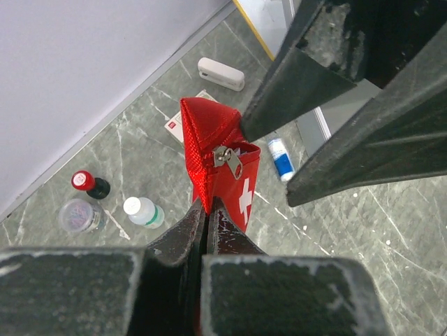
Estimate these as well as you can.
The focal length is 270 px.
[request] Which lies at the greater depth: the white bottle seen at 143,211 or the pouch seen at 218,168?
[reply] The white bottle
[request] Work out how far the white case seen at 220,74 is from the red-capped bottle seen at 88,183.
[reply] 33.4 cm
[request] Is the white case seen at 220,74 nearer to the camera than the red-capped bottle seen at 88,183, or the other way round?
[reply] The red-capped bottle
